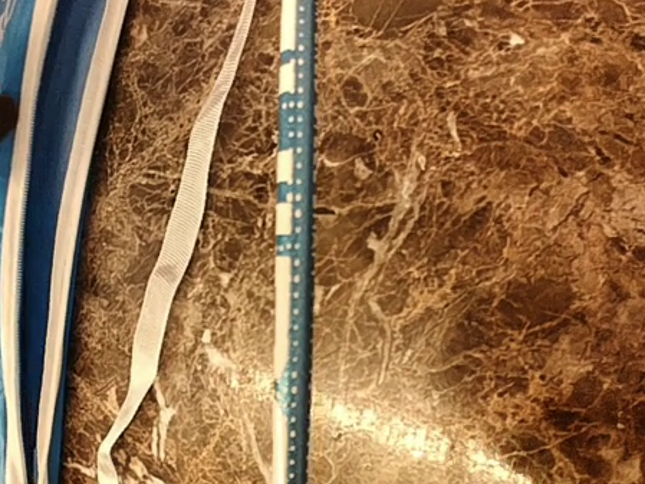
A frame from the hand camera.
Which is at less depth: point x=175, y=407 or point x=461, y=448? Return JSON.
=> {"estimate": "point x=461, y=448"}
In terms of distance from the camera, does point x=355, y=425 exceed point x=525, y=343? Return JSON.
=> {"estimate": true}
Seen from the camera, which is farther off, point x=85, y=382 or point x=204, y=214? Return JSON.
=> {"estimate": "point x=85, y=382"}
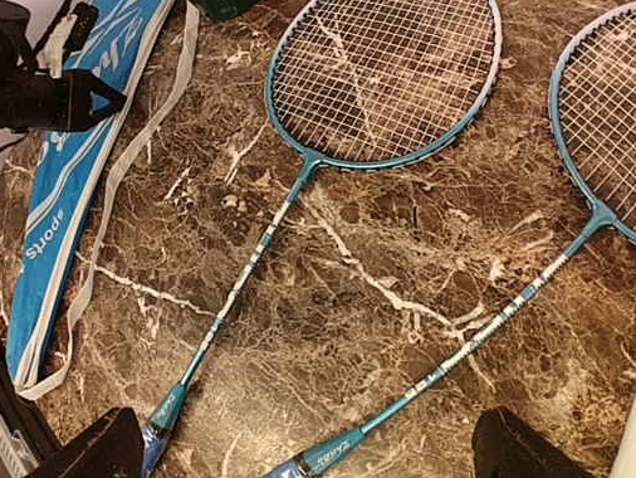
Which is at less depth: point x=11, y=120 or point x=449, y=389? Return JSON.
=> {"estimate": "point x=449, y=389"}
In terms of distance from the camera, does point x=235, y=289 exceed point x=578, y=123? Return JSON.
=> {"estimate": true}
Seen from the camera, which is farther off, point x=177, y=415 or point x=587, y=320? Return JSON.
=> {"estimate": "point x=177, y=415"}
